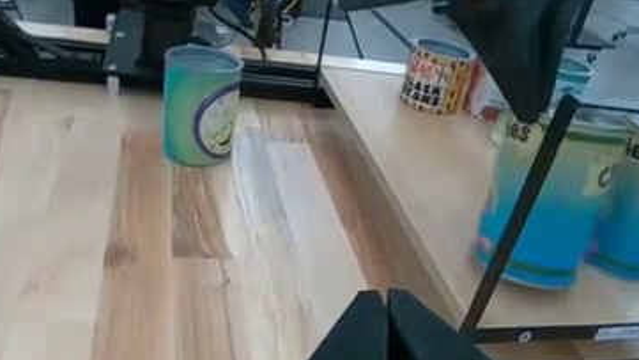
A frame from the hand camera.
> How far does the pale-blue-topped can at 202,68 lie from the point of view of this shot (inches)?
Maybe 19.2 inches.
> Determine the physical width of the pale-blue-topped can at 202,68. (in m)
Just about 0.062 meters.
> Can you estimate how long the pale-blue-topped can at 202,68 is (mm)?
Maybe 106 millimeters.
